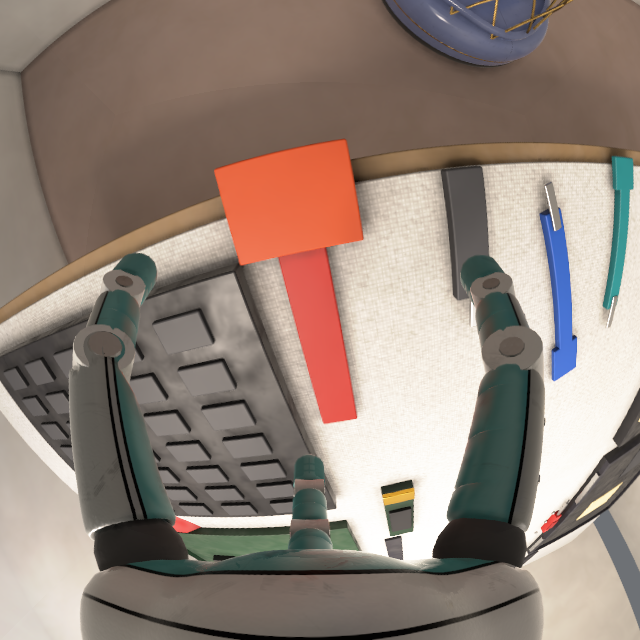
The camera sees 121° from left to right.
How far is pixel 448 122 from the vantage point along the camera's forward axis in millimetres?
778

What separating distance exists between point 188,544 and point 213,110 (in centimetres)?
120.5

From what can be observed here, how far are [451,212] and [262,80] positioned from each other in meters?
0.852

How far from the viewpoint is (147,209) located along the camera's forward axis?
881 mm

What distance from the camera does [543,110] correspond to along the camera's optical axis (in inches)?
28.24

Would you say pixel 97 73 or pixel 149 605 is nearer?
pixel 149 605

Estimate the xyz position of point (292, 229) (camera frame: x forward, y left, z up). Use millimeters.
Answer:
(221, 21, 68)

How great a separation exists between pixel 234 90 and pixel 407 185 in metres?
0.843

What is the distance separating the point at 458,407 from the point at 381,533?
0.402m

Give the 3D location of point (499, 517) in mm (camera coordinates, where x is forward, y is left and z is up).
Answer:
(39, -32, -35)

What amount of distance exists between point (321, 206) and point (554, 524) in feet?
4.100

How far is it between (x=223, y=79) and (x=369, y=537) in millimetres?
1300

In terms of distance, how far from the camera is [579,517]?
74.2cm

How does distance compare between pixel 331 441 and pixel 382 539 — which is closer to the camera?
pixel 331 441

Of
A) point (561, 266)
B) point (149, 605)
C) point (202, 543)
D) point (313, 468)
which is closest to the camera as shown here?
point (149, 605)

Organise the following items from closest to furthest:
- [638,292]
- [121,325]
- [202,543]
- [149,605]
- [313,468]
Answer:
[149,605] < [121,325] < [313,468] < [638,292] < [202,543]

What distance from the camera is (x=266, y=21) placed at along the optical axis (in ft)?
1.978

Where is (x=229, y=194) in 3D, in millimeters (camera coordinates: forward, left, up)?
(205, 67, 93)

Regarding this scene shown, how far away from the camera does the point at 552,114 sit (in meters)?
0.719

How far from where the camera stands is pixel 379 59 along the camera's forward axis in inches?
26.80

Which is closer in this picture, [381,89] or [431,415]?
[431,415]

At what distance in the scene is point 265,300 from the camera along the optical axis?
0.270 m

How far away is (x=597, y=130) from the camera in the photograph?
715 millimetres
